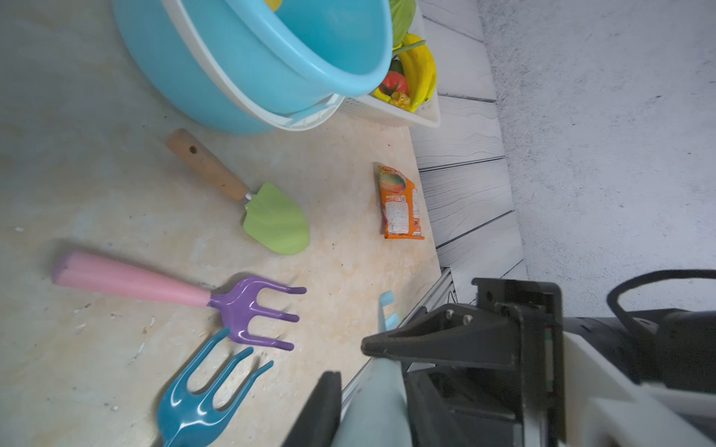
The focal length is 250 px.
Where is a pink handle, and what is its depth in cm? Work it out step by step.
Position in the image: (83, 270)
Edge pixels: (129, 296), (135, 267)
Size in pixels = sqrt((135 - 129)**2 + (296 - 267)**2) = 30 px
True size ~ 2.3 cm
Depth = focal length * true size / size in pixels = 250 * 2.3 / 30 = 19.2 cm
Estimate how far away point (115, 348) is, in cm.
20.5
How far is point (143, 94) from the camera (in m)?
0.24
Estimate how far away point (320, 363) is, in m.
0.36
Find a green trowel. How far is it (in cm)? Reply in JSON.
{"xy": [274, 222], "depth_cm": 32.4}
